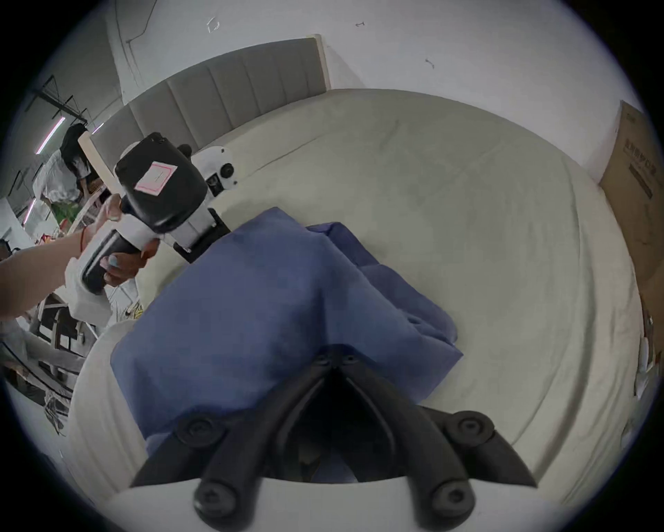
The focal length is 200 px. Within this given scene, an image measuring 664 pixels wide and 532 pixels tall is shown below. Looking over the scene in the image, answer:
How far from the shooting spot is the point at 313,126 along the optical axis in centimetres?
39.7

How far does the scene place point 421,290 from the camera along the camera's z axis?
0.146 meters

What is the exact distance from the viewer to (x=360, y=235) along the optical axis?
0.185 meters

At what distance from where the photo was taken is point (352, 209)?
0.678 ft

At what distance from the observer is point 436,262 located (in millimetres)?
157

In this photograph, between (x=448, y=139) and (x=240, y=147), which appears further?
(x=240, y=147)

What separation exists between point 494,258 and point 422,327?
11.2 centimetres

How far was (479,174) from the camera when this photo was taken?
217 mm

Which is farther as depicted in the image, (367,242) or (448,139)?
(448,139)

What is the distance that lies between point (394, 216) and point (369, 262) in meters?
0.063

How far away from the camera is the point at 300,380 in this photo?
77 millimetres

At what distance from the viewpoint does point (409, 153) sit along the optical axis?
10.29 inches

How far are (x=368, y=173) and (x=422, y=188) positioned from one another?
7.5cm

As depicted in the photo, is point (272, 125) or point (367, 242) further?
point (272, 125)

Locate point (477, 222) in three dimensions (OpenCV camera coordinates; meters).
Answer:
(0.157, -0.047, 0.172)

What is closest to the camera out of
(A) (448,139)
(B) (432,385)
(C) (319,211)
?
(B) (432,385)

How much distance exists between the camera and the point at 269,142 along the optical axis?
383 millimetres

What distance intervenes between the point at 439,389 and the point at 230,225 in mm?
280

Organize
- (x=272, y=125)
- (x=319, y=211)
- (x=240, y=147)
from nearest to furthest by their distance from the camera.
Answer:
1. (x=319, y=211)
2. (x=240, y=147)
3. (x=272, y=125)

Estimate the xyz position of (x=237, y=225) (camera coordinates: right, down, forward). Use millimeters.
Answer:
(-121, -52, 229)

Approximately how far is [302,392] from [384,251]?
13.5cm

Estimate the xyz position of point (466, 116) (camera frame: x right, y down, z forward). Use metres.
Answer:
(0.415, -0.462, 0.390)

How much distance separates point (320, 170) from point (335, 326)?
0.228m
